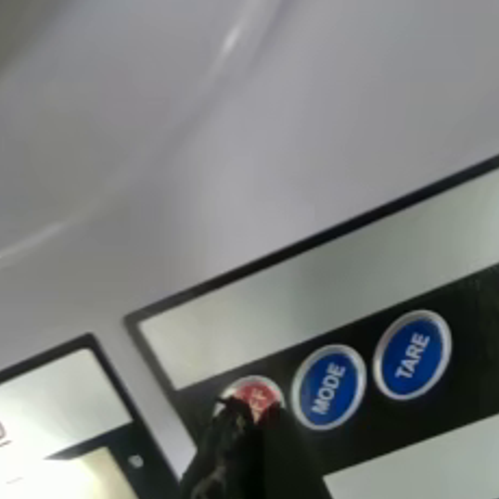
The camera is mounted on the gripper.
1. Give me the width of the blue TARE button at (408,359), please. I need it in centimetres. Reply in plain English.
I'd say 1.1 centimetres.
